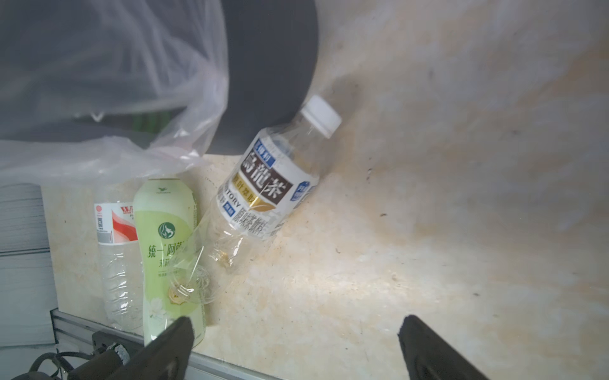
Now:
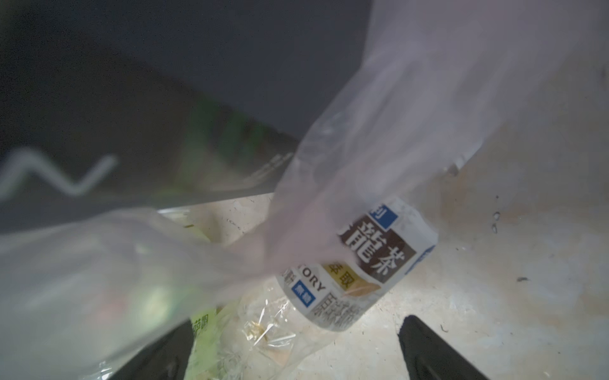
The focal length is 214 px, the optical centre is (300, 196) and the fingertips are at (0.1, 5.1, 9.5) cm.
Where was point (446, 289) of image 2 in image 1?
[339, 223]
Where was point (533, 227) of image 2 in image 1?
[391, 178]
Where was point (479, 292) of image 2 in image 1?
[359, 225]
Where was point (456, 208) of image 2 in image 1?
[346, 166]
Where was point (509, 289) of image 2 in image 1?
[376, 222]
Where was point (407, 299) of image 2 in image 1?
[317, 231]
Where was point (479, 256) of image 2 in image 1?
[359, 199]
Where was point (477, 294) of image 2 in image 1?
[357, 226]
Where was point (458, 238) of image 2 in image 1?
[346, 187]
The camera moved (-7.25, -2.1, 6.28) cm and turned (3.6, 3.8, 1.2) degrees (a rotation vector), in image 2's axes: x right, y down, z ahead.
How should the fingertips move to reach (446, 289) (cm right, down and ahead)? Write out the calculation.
Match in image 1: (339, 223)
Lens distortion: small
With the camera's turn undone = (339, 223) rotated by (-3.6, -3.8, -1.2) degrees = (325, 236)
Shift in x = 325 - 446 = -121 px
Pixels from centre = 325 - 300 = 25 px
Depth = (focal length × move right - pixels from centre × move ahead) / shift = (214 × (-7.25) - 25 × 6.28) / (-121) = (-1551.5 - 157) / (-121) = -1708.5 / (-121) = 14.1 cm
Right of the camera ≈ 9.7 cm
Down from the camera ≈ 5.8 cm
Offset = (right, down, depth) - fingertips = (9.7, 5.8, 14.1) - (0.1, 5.1, 9.5) = (9.6, 0.7, 4.6) cm
Would closing now pinch that exact spot? no
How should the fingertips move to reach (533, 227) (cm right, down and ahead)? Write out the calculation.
Match in image 1: (391, 178)
Lens distortion: small
With the camera's turn undone = (391, 178) rotated by (-3.6, -3.8, -1.2) degrees = (374, 190)
Shift in x = 374 - 533 = -159 px
Pixels from centre = 374 - 300 = 74 px
Depth = (focal length × move right - pixels from centre × move ahead) / shift = (214 × (-7.25) - 74 × 6.28) / (-159) = (-1551.5 - 464.72) / (-159) = -2016.22 / (-159) = 12.7 cm
Right of the camera ≈ 13.9 cm
Down from the camera ≈ 1.7 cm
Offset = (right, down, depth) - fingertips = (13.9, 1.7, 12.7) - (0.1, 5.1, 9.5) = (13.8, -3.4, 3.2) cm
Would closing now pinch that exact spot? no
